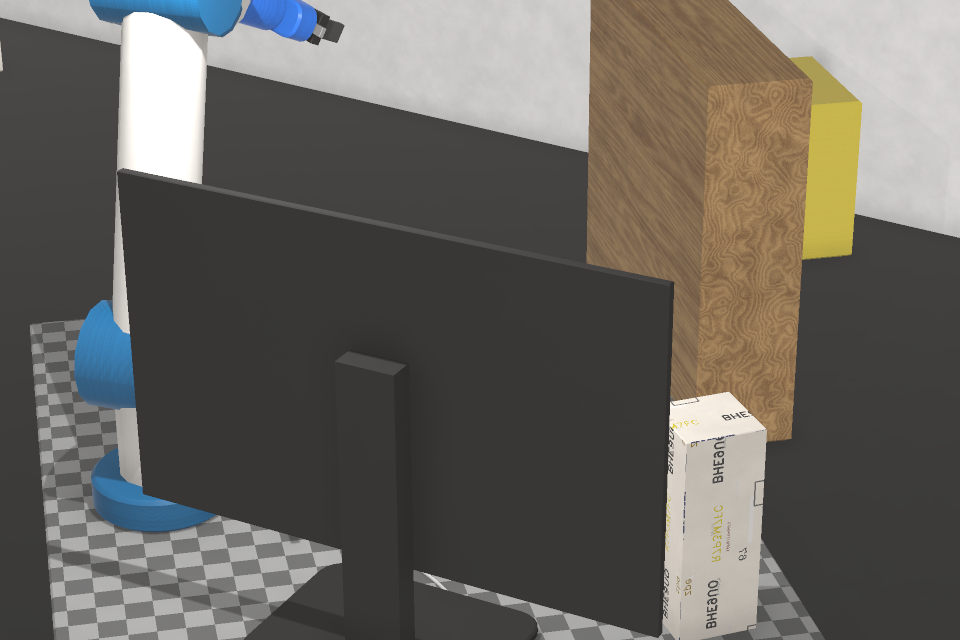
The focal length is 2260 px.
* **depth reading for the box near 713,517:** 1.91 m
* **depth to point 675,596:** 1.94 m
* **point 272,619 distance from lens:** 1.97 m
* **depth reading for point 591,607:** 1.83 m
* **point 846,510 depth (from camera):** 3.44 m
* **distance camera to point 619,158:** 3.90 m
* **point 19,50-point 109,480 closer to camera:** point 109,480
